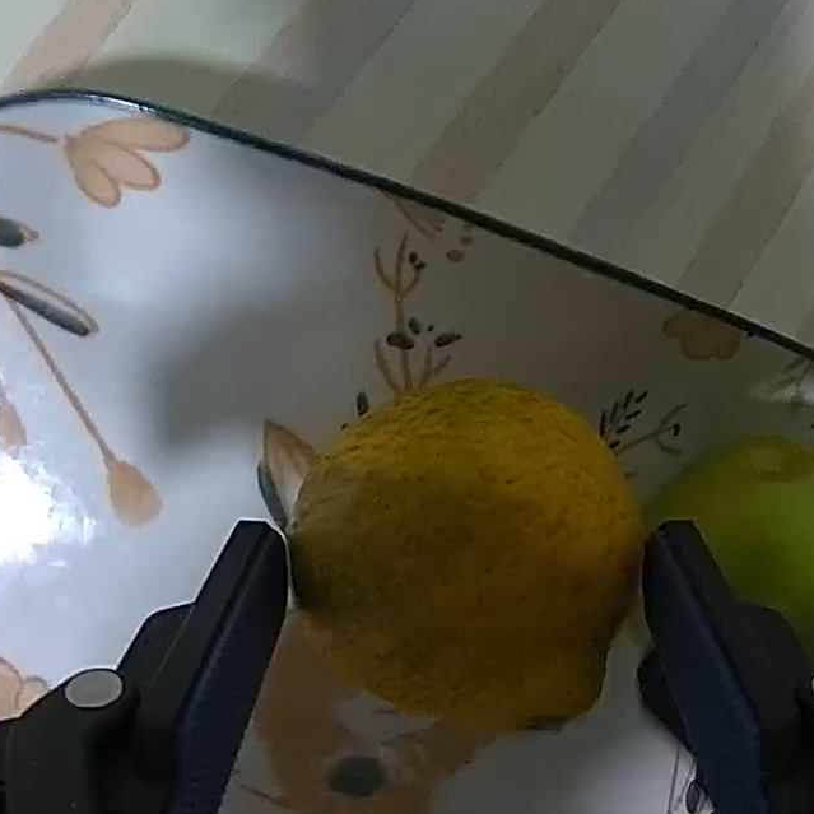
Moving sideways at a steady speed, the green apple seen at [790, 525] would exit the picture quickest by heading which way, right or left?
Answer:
right
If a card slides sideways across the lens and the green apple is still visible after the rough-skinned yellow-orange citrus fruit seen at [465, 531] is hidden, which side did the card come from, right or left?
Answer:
left
